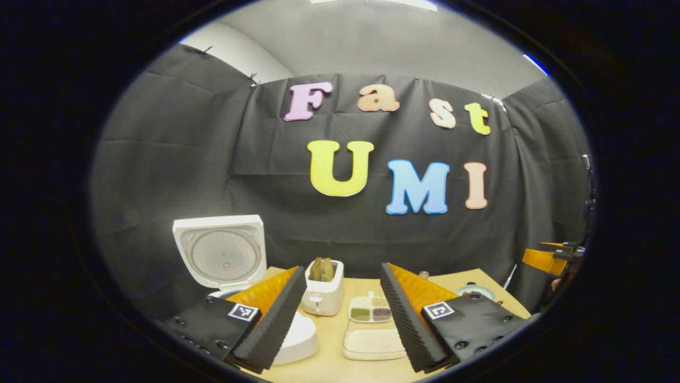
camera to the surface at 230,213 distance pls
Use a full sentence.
Measured from the camera, the surface at 230,213 is 93 centimeters away.

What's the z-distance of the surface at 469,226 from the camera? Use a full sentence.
Looking through the camera, the surface at 469,226 is about 82 centimeters away.

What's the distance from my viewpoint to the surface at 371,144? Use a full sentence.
The z-distance from the camera to the surface at 371,144 is 88 centimeters.

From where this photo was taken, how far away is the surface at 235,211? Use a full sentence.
The image puts the surface at 235,211 at a depth of 94 centimeters.

